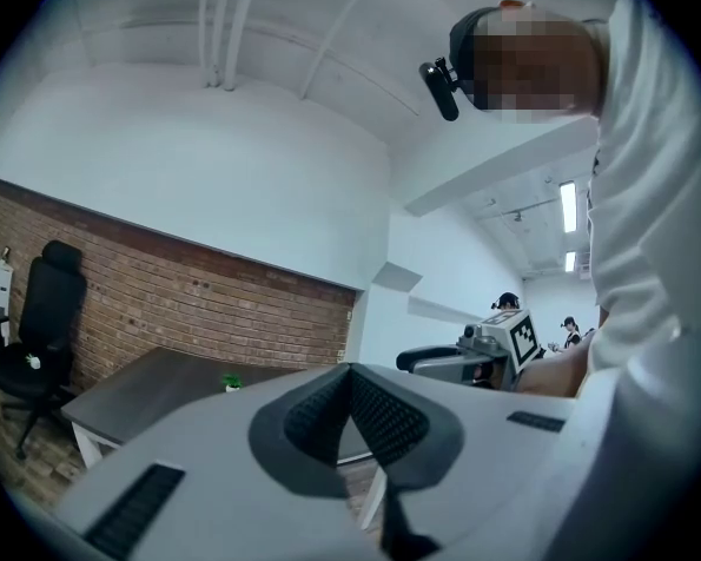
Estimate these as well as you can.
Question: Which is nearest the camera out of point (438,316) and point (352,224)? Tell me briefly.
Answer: Should be point (352,224).

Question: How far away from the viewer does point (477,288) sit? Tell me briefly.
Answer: Maybe 2.35 meters.

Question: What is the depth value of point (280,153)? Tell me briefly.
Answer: The depth is 1.12 meters.

